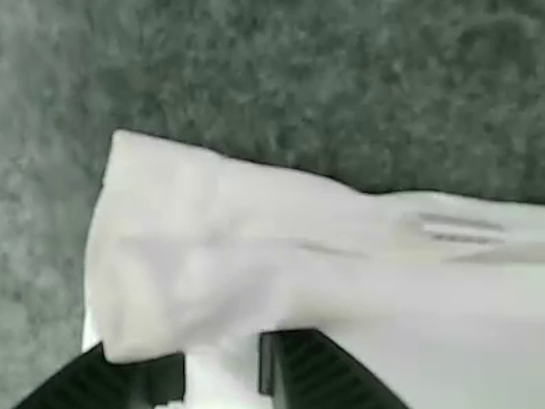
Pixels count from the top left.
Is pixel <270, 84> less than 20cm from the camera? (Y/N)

Y

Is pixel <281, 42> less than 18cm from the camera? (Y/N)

Y

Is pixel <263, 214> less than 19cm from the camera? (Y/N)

Y

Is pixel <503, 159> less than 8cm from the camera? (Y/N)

N

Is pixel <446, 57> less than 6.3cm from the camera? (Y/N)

N

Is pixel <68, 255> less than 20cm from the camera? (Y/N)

Y

